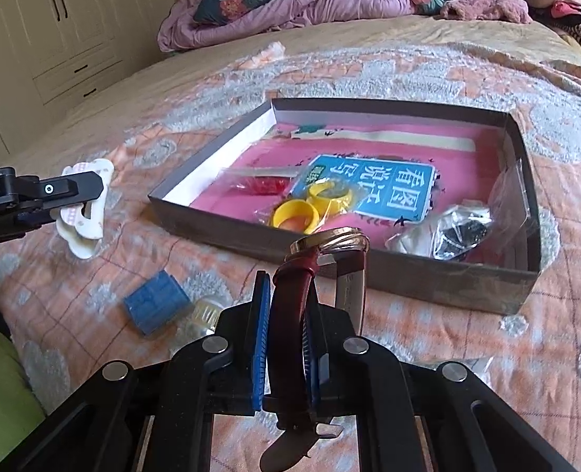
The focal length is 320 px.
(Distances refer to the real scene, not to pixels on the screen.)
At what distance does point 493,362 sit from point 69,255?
0.396 m

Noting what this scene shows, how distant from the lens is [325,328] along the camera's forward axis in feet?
0.291

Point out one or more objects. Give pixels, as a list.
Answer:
- clear bag (265, 186)

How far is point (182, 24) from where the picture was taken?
136.2 centimetres

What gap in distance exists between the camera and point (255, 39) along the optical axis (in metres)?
1.244

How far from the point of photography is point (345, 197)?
25.0cm

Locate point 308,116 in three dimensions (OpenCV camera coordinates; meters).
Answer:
(0.024, -0.152, 0.394)

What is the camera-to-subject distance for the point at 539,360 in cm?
13.6

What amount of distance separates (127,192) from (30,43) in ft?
7.055

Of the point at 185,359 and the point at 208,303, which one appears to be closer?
the point at 185,359

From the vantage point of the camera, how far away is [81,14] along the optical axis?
1.570 meters

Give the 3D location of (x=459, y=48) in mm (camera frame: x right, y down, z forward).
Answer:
(401, -426, 585)

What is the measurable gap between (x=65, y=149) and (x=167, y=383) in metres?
0.796

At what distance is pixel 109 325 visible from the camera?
225 mm

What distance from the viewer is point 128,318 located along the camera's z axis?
0.748 feet

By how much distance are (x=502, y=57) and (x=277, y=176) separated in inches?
23.72

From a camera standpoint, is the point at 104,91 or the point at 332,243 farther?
the point at 104,91

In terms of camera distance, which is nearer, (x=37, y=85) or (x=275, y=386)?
(x=275, y=386)
